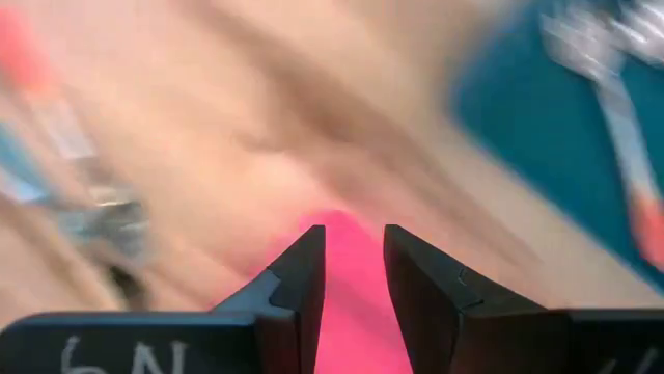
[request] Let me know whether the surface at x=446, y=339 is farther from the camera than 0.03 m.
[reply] Yes.
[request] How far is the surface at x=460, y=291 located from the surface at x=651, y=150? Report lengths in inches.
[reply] 8.7 in.
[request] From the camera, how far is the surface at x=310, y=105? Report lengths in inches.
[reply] 8.1 in.
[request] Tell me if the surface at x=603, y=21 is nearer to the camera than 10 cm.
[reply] No.
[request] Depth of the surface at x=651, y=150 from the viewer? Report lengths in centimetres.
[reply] 20.2 cm.
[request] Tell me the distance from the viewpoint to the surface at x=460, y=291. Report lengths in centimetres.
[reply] 6.5 cm.
